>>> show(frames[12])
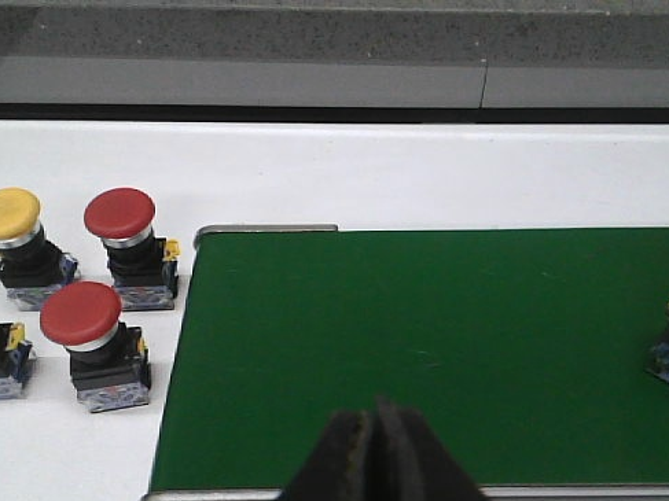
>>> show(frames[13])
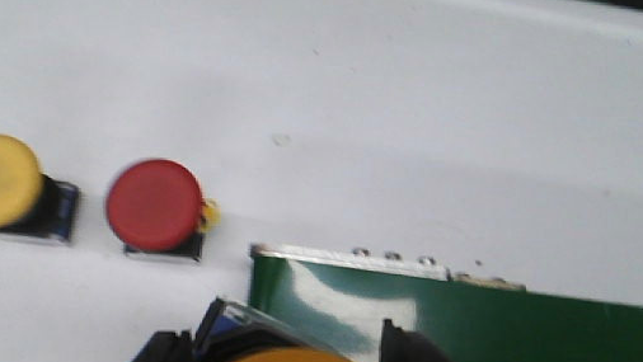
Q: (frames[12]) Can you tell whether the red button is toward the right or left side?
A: left
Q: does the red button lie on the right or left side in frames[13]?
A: left
